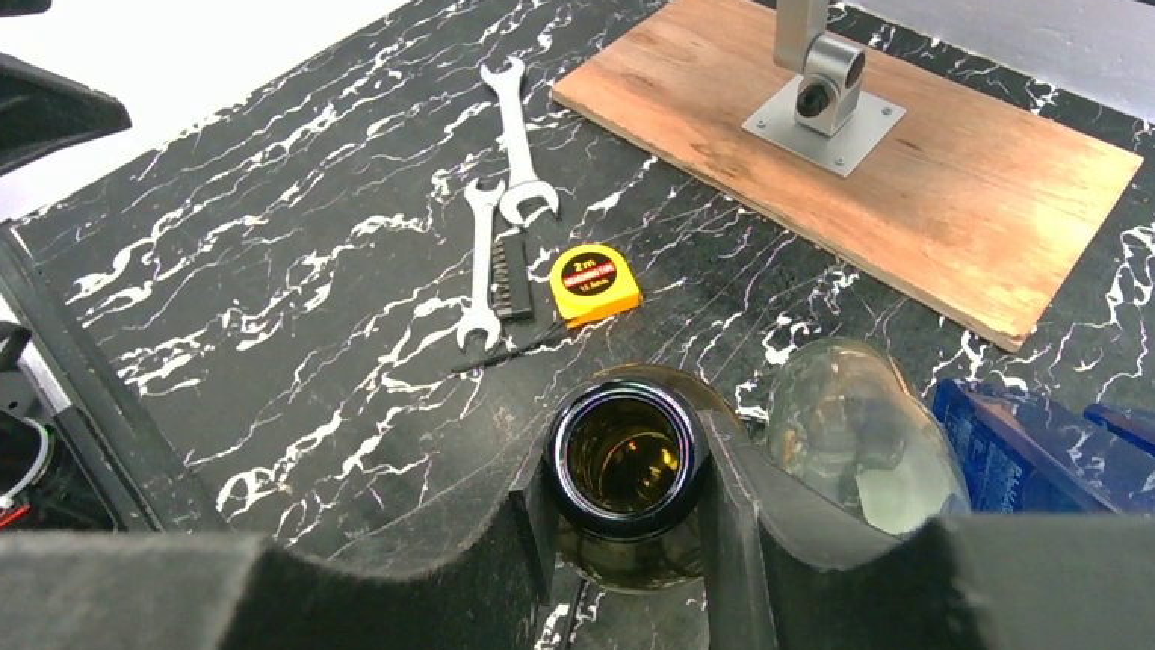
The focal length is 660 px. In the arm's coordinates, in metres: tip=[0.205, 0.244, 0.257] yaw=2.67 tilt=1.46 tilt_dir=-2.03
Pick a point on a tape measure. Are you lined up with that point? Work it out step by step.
Tape measure: at (591, 278)
Going straight down, the gripper lands at: (604, 416)
Offset right in the picture ≈ -0.038 m
Offset up in the picture ≈ 0.223 m
Picture right, in the arm's axes = (cos(yaw), sin(yaw)) = (cos(2.67), sin(2.67)) = (-0.891, 0.454)
Picture up, in the arm's axes = (-sin(yaw), cos(yaw)) = (-0.454, -0.891)
Move = offset right × picture right + offset up × picture up = -0.038 × (-0.891, 0.454) + 0.223 × (-0.454, -0.891) = (-0.067, -0.216) m
New position = tip + move = (0.205, 0.244) + (-0.067, -0.216) = (0.138, 0.028) m
Length of the move = √((-0.067)² + (-0.216)²) = 0.226 m
Lined up (within 0.02 m)? 0.226 ≥ 0.02, so no
